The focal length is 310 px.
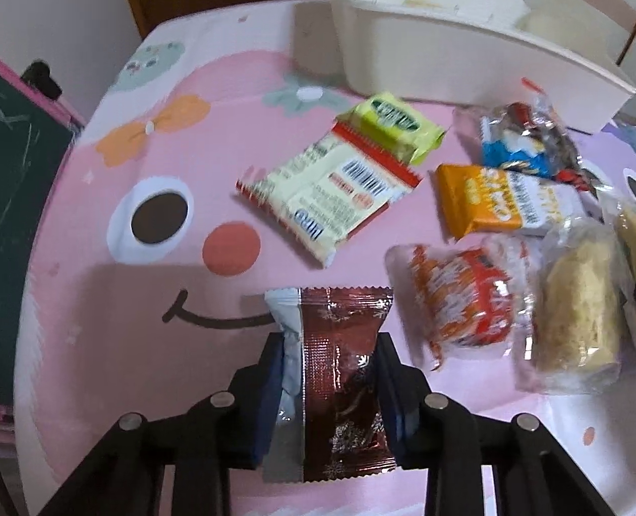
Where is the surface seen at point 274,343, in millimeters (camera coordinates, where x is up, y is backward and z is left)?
(-30, -105, 15)

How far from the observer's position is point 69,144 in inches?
15.67

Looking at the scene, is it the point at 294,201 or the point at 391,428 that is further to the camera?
the point at 294,201

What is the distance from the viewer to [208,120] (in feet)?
0.719

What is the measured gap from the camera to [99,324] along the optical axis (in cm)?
15.1

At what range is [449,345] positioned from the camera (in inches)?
5.02

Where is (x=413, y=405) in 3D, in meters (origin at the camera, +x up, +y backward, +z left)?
(-0.039, -0.073, -0.025)

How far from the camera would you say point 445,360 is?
0.141m

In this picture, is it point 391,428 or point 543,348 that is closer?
point 391,428

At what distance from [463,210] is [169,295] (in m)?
0.172

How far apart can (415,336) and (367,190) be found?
0.274 feet

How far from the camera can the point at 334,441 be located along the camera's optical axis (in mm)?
96

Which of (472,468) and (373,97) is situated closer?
(472,468)

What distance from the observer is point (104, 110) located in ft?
0.797

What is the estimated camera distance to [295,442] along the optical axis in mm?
96

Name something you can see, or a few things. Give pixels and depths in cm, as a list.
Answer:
- bench (89,326): 15.0 cm
- dark red foil packet (343,376): 10.3 cm
- white bin (452,59): 17.9 cm

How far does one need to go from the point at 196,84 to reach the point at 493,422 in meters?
0.319
